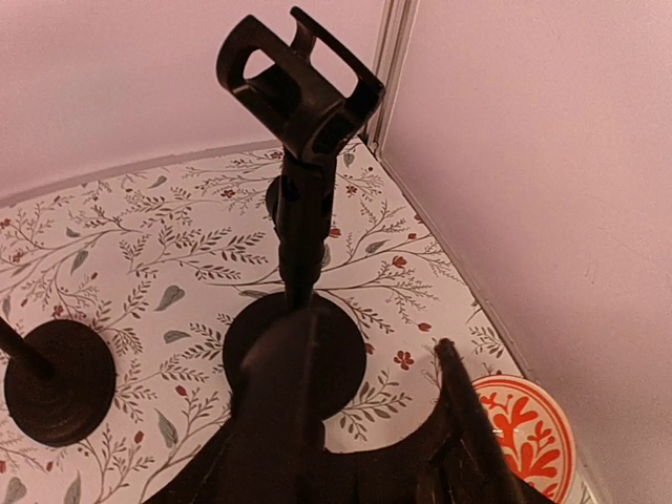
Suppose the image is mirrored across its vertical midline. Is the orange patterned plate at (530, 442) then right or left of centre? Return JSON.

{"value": "left"}

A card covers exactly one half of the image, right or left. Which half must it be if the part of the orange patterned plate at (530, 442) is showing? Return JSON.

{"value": "left"}

